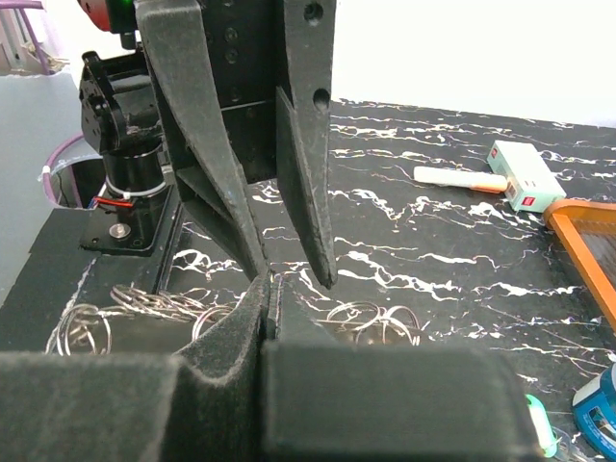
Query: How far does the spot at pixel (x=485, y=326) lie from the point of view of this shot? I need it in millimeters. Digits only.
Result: 392
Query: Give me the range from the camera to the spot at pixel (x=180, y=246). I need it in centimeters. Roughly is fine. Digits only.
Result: 41
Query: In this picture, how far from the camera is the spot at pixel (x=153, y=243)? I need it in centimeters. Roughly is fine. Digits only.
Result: 40
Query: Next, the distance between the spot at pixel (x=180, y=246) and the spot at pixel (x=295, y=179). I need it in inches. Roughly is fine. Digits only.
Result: 10
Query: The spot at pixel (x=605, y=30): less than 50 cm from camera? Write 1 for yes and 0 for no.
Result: 0
